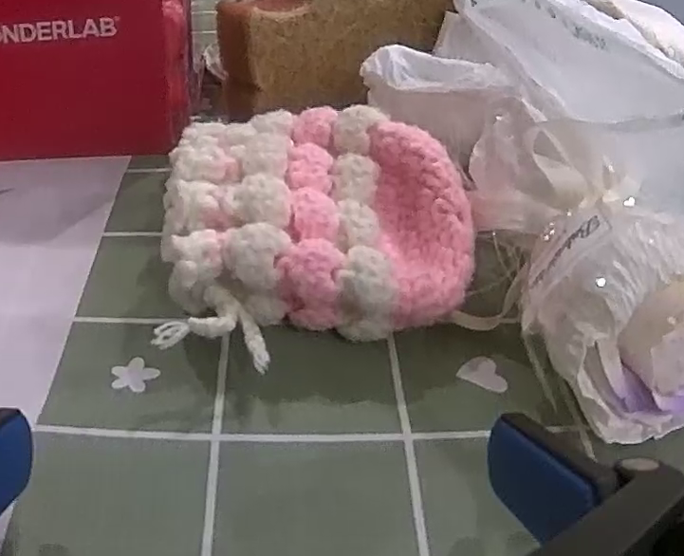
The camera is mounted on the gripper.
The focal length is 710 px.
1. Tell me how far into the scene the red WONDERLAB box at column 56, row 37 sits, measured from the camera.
26.0 cm
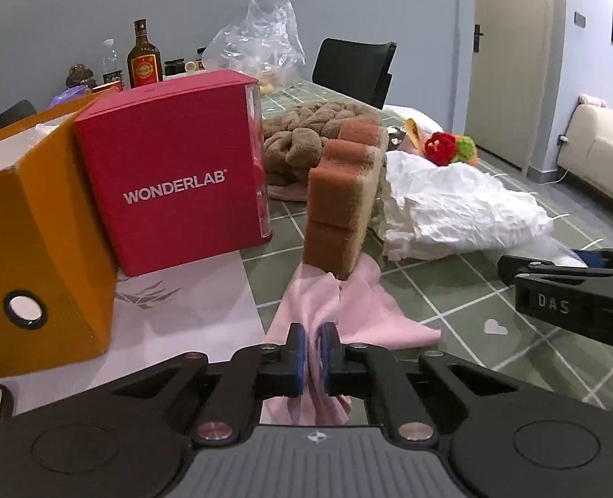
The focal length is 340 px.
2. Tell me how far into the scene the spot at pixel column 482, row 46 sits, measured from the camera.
217.5 cm
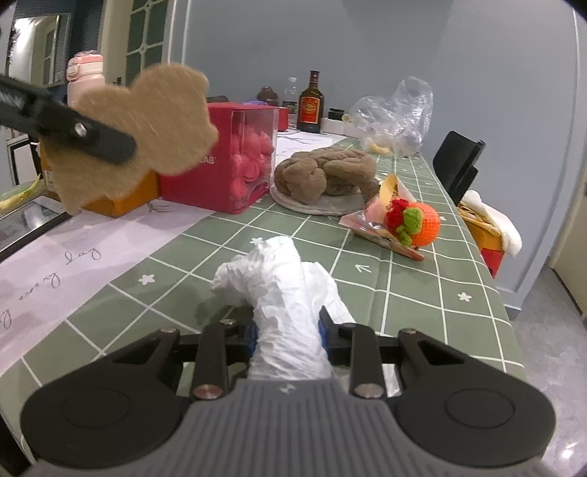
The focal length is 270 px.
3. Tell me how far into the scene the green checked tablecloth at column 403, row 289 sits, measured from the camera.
21.2 cm
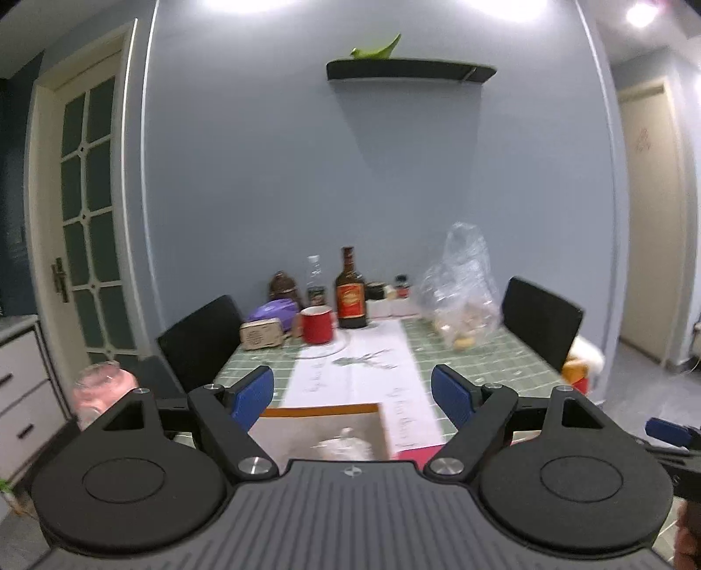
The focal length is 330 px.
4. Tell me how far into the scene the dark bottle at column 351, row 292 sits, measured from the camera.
99.6 cm
